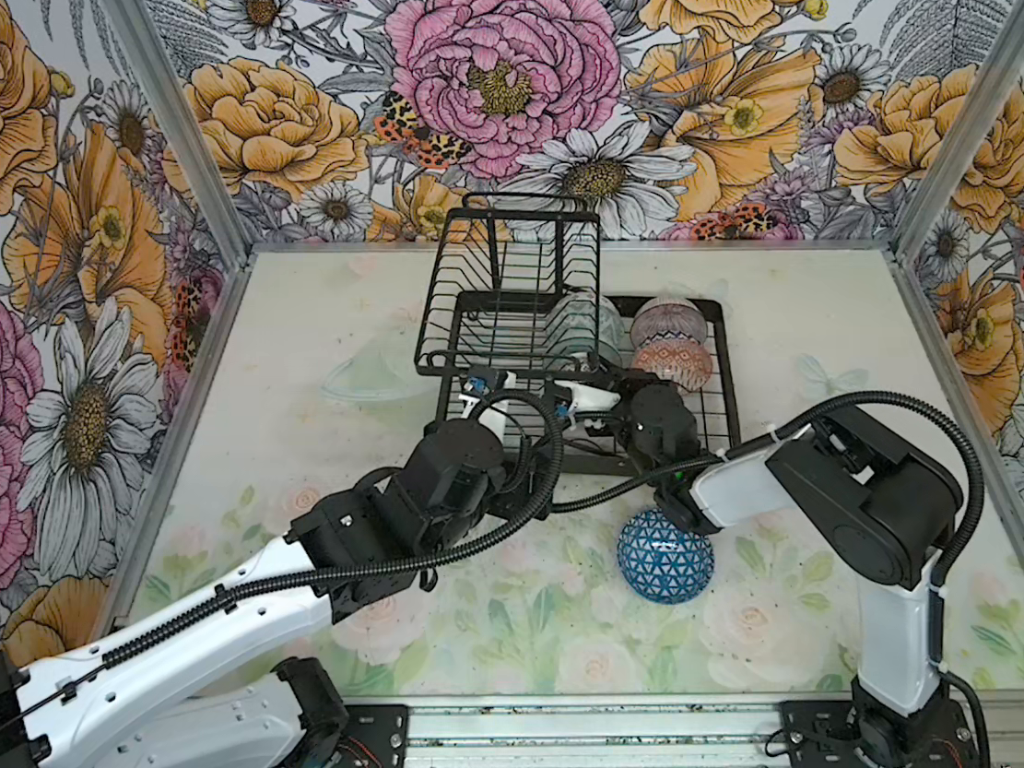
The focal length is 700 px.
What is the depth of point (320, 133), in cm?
109.8
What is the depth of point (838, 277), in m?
1.225
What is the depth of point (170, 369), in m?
1.063
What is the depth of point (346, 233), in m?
1.259
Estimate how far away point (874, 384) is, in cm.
106.3
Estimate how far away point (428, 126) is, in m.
1.093
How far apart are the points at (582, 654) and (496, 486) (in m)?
0.364
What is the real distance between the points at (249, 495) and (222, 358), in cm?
25.1
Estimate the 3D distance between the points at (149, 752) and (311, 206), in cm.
87.4
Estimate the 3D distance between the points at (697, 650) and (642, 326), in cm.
45.2
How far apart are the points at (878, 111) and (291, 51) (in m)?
0.880
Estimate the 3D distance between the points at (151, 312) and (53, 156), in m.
0.277
